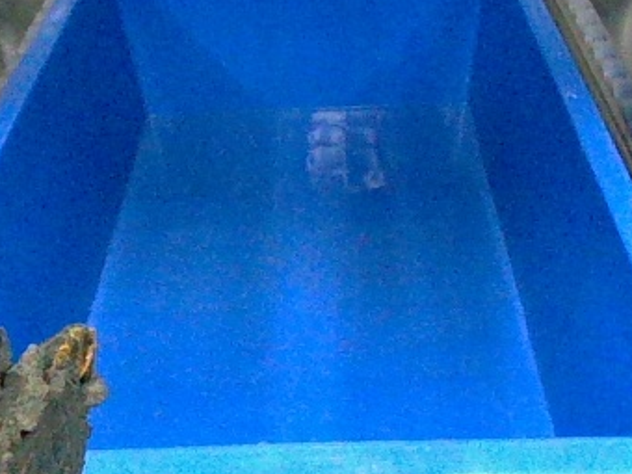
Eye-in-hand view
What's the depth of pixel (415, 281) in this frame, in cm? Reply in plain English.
Pixel (415, 281) has a depth from the camera of 56.9 cm.
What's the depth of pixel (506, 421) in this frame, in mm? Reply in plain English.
The depth of pixel (506, 421) is 471 mm.
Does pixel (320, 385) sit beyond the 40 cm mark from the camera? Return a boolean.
true
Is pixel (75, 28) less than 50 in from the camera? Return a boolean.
true
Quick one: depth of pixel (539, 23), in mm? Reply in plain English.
The camera is separated from pixel (539, 23) by 532 mm.
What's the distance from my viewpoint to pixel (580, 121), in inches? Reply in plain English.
Pixel (580, 121) lies at roughly 17.3 in from the camera.
